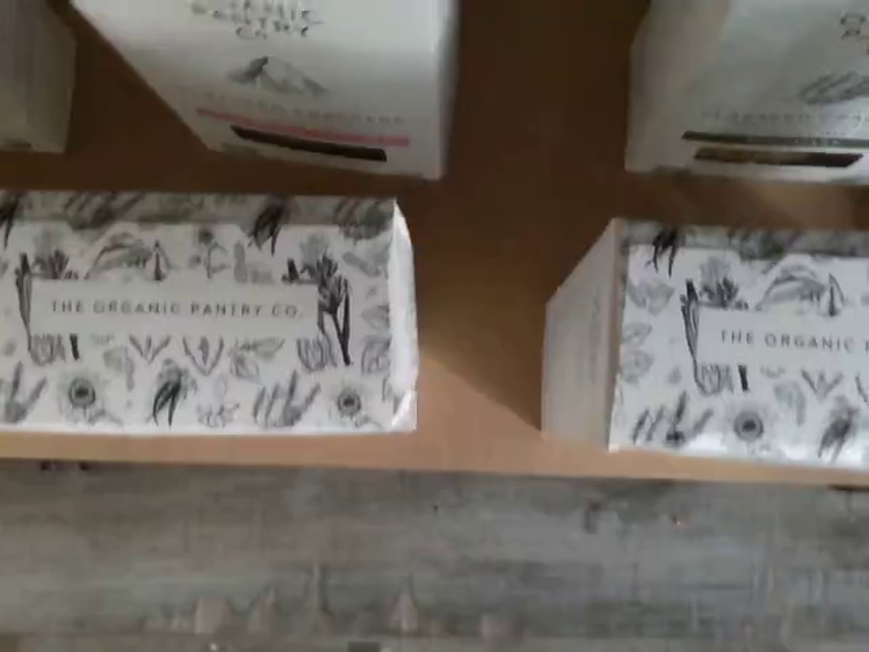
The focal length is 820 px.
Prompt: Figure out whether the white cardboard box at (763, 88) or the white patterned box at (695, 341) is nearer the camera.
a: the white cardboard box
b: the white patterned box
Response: b: the white patterned box

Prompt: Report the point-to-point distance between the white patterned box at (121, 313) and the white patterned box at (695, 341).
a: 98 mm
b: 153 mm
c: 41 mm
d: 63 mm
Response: b: 153 mm

